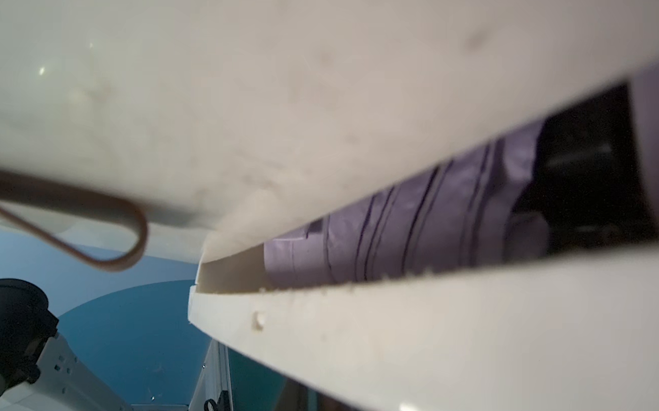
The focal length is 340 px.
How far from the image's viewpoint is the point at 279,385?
1.404ft

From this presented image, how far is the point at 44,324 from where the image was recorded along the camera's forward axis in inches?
14.11

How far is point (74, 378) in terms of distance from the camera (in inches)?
15.11

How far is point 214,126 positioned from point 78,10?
0.059 ft

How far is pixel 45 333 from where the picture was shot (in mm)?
359

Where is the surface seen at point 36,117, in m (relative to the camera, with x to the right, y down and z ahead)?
(-0.042, -0.012, 0.047)

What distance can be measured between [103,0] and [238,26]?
0.048ft

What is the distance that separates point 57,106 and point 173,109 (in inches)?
0.69

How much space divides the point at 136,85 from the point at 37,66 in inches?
0.50

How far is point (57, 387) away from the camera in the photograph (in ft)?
1.19

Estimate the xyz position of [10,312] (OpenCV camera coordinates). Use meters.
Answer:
(-0.320, 0.100, 0.330)

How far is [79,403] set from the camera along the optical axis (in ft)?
1.26

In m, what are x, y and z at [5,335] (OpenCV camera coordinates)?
(-0.312, 0.116, 0.316)

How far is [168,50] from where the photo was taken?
3.8 cm

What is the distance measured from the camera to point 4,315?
0.32 meters

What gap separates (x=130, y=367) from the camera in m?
0.76
